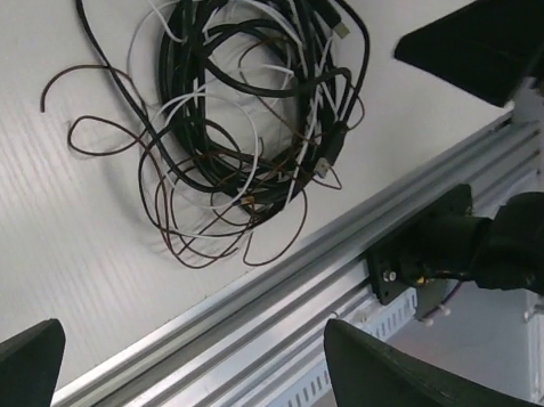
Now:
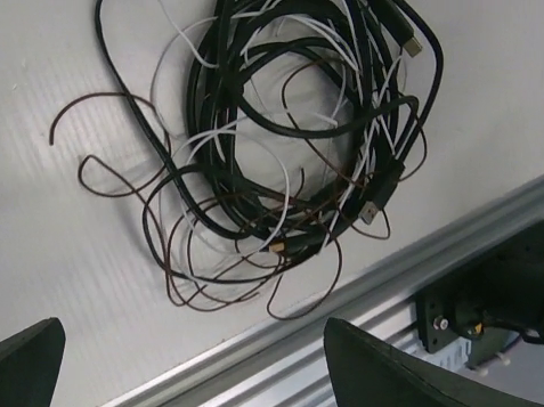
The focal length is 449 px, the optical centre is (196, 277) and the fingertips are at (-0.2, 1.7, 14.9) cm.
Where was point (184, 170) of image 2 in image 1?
[163, 132]
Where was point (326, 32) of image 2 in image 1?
[272, 12]
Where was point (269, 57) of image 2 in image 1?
[226, 35]
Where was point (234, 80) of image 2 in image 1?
[201, 50]
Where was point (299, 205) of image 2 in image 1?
[263, 166]
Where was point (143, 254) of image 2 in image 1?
[129, 213]
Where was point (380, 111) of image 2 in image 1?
[322, 78]
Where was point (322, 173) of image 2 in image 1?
[277, 141]
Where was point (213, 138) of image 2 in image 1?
[186, 103]
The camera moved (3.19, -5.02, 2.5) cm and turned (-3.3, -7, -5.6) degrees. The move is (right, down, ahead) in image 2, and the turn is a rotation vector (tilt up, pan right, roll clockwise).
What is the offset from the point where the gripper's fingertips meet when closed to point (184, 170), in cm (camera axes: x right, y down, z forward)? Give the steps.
Same point in image 1: (163, 132)
Lens distortion: small
Corrected for the turn = (163, 132) rotated by (3.3, 7, 5.6) degrees = (234, 103)
Parallax in y = 103 − 170 = -67 px
Pixels from centre = 103 − 277 = -174 px
Depth = (focal length × move down − pixels from centre × move ahead) ÷ parallax = (449 × (-5.02) − (-174) × 2.5) ÷ (-67) = (-2253.98 − (-435)) ÷ (-67) = -1818.98 ÷ (-67) = 27.1 cm
Right of the camera = (x − centre x) × depth ÷ focal length = (184 − 196) × 27.1 ÷ 449 = -0.7 cm
Down from the camera = (y − centre y) × depth ÷ focal length = (170 − 277) × 27.1 ÷ 449 = -6.5 cm
Offset = (right, down, depth) − fingertips = (-0.7, -6.5, 27.1) − (-0.2, 1.7, 14.9) = (-0.5, -8.2, 12.2) cm
Is that point where the fingertips would close? no
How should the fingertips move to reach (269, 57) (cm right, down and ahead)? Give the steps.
Same point in image 1: (226, 35)
Lens distortion: small
Corrected for the turn = (226, 35) rotated by (3.3, 7, 5.6) degrees = (310, 2)
Parallax in y = 2 − 57 = -55 px
Pixels from centre = 2 − 277 = -275 px
Depth = (focal length × move down − pixels from centre × move ahead) ÷ parallax = (449 × (-5.02) − (-275) × 2.5) ÷ (-55) = (-2253.98 − (-687.5)) ÷ (-55) = -1566.48 ÷ (-55) = 28.5 cm
Right of the camera = (x − centre x) × depth ÷ focal length = (269 − 196) × 28.5 ÷ 449 = 4.6 cm
Down from the camera = (y − centre y) × depth ÷ focal length = (57 − 277) × 28.5 ÷ 449 = -14.0 cm
Offset = (right, down, depth) − fingertips = (4.6, -14.0, 28.5) − (-0.2, 1.7, 14.9) = (4.8, -15.7, 13.6) cm
Is that point where the fingertips would close? no
